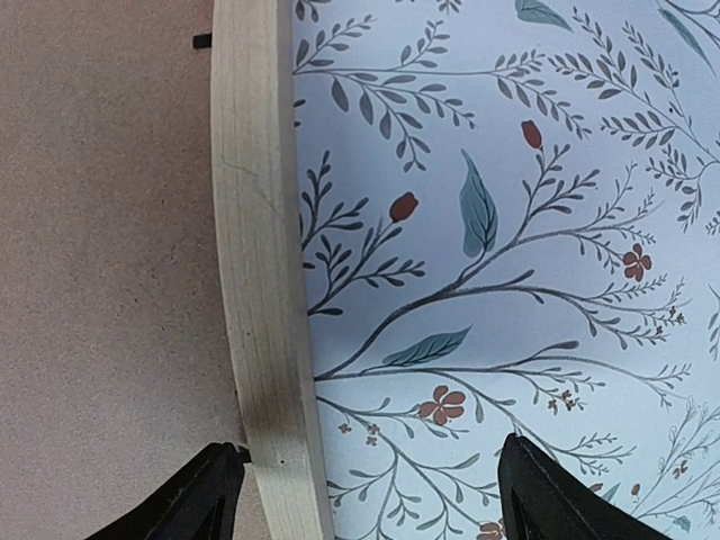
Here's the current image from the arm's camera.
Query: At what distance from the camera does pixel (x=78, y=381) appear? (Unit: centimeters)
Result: Looks like 10.2 centimeters.
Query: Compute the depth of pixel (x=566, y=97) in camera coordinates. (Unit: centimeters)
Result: Approximately 11.1 centimeters.
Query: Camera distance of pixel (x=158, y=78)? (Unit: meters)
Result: Its depth is about 0.090 meters.
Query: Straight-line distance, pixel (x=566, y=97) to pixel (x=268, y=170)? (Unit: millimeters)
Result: ~102 millimeters
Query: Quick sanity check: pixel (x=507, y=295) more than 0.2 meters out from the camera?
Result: No
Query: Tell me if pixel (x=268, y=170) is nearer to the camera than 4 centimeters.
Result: No
